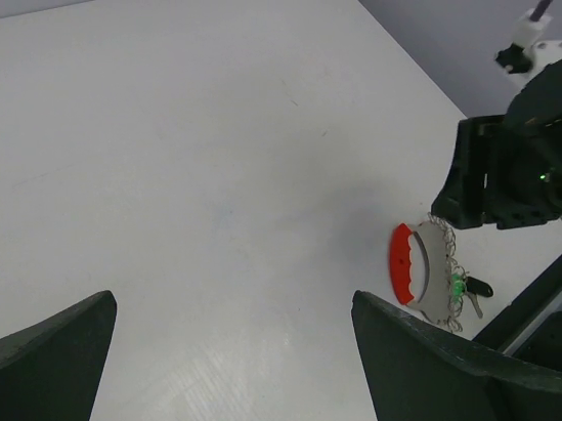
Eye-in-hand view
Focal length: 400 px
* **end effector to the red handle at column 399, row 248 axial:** 26.2 cm.
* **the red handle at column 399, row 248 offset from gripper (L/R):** 22.0 cm to the right.
